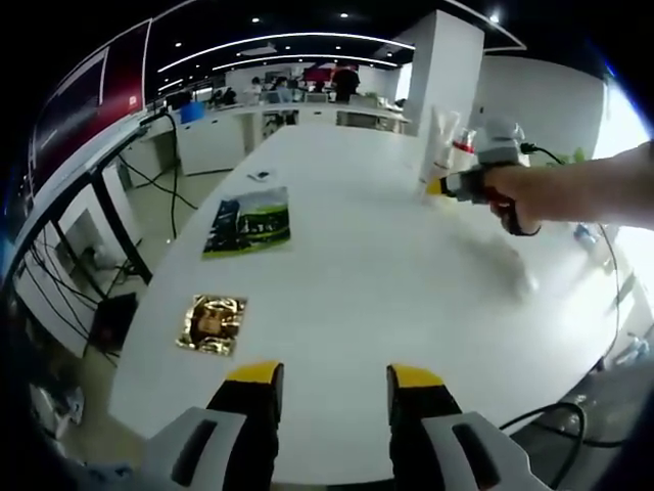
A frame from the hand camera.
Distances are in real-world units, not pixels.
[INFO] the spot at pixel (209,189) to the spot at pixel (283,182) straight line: 2139 mm.
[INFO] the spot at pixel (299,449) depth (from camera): 113 mm.
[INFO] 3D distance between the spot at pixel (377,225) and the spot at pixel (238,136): 2627 mm.
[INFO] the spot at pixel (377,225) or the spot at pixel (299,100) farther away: The spot at pixel (299,100).
